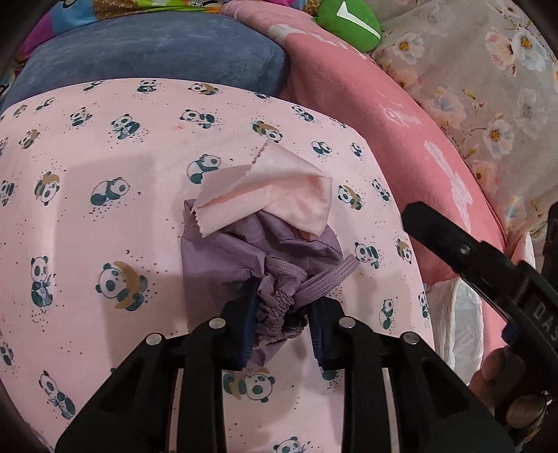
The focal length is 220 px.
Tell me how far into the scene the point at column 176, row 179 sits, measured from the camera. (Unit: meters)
About 0.146 meters
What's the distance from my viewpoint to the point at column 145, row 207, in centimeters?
About 12.7 centimeters
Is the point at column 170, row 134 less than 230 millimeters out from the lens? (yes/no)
Yes
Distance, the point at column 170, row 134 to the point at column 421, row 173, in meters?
About 0.393 meters
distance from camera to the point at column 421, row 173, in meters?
About 0.328 meters
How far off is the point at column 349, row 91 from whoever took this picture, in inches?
About 14.3 inches
